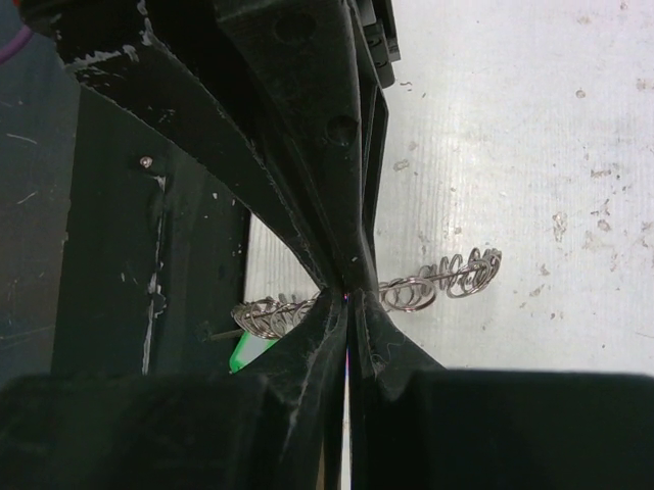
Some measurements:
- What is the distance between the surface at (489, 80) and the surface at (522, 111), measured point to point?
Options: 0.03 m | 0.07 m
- 0.03 m
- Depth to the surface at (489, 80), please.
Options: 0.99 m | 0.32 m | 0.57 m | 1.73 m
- 0.32 m
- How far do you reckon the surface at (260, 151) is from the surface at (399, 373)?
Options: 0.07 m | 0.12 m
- 0.07 m
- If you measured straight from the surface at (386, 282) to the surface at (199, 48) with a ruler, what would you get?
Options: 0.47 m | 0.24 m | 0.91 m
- 0.24 m
